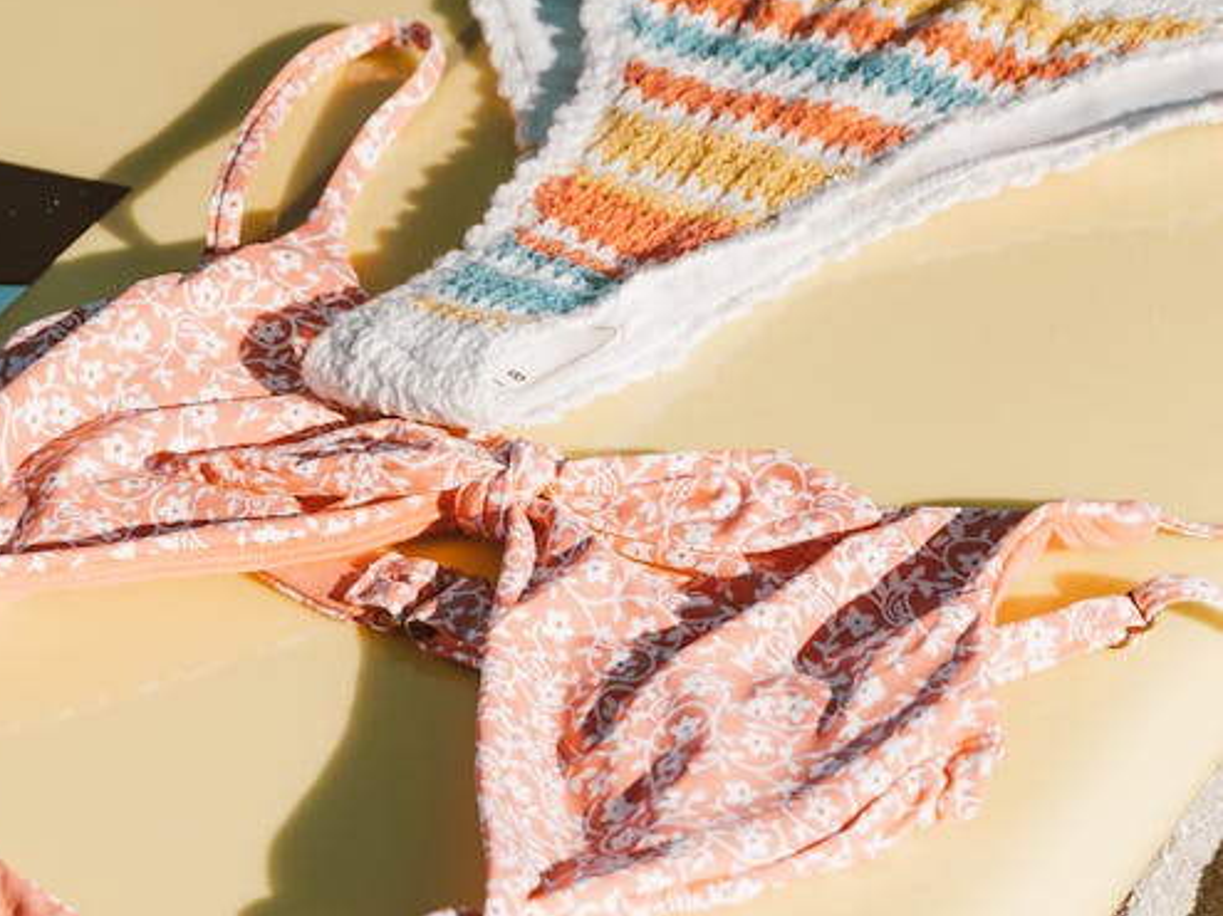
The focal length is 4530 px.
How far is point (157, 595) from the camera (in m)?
1.001
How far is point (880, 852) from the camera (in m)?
0.935
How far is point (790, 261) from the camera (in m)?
1.049
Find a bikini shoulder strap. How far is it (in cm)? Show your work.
Pixel: (360, 144)
Edges: (209, 251), (422, 21)
Size in pixels = sqrt((422 - 209)^2 + (251 - 21)^2) = 313 px
True size: about 7.6 cm
Depth = focal length * true size / size in pixels = 4530 * 7.6 / 313 = 110.0 cm
